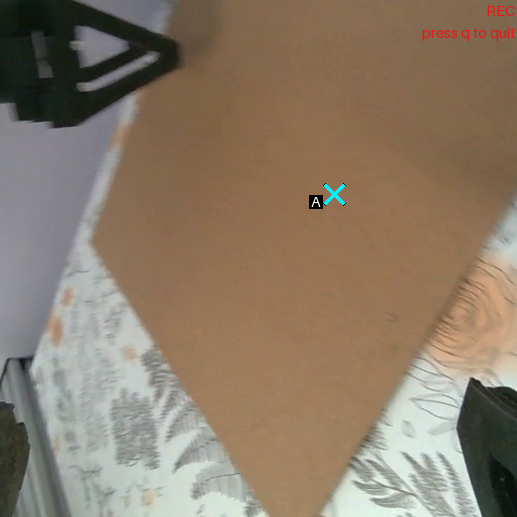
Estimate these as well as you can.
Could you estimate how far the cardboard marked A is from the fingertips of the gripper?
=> It's 140 millimeters.
